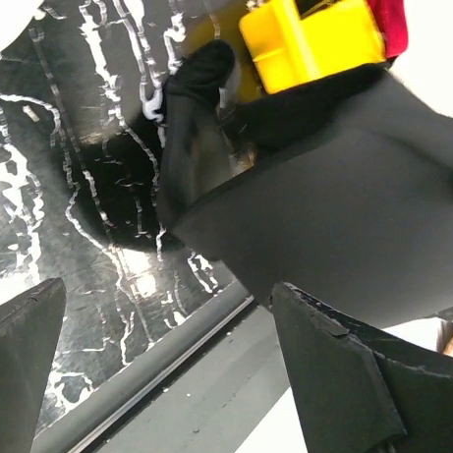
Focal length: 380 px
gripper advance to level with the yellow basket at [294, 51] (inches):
10.1
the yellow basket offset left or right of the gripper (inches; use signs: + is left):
-4.1
